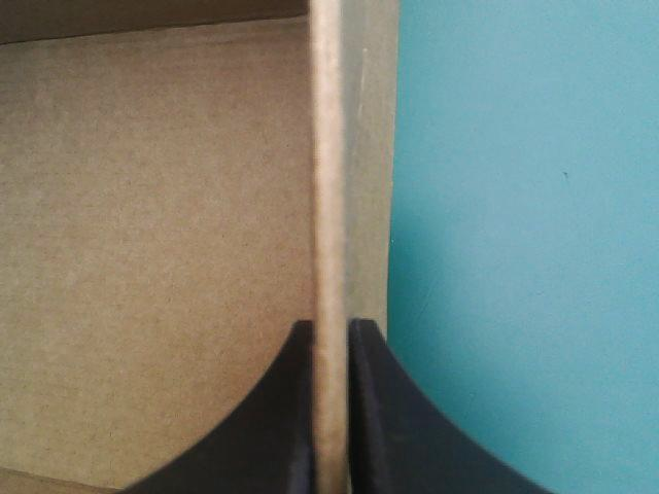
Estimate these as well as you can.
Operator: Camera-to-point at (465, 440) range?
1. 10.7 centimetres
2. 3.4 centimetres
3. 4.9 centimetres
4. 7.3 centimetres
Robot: 4.
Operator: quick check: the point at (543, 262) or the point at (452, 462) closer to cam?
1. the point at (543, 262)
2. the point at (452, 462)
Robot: 2.
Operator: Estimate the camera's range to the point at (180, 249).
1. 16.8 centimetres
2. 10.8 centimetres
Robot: 1.
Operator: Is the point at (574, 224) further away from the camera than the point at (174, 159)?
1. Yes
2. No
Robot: 1.
